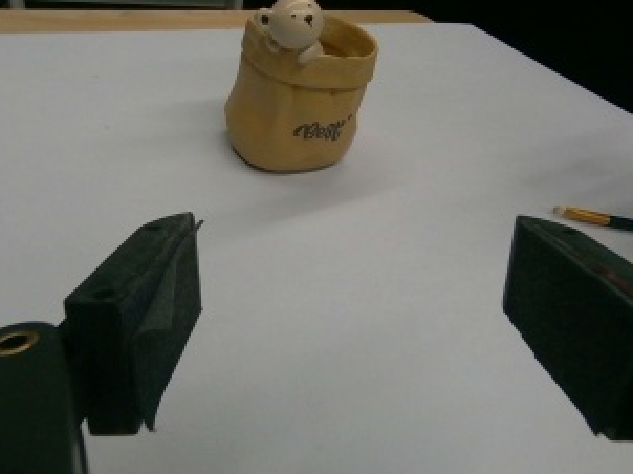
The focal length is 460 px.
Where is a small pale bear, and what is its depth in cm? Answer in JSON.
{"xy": [290, 22], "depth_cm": 21.8}
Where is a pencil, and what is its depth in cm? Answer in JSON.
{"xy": [569, 212], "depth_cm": 32.3}
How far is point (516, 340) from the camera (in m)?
0.228
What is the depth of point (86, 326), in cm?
6.4
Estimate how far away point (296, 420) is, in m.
0.172
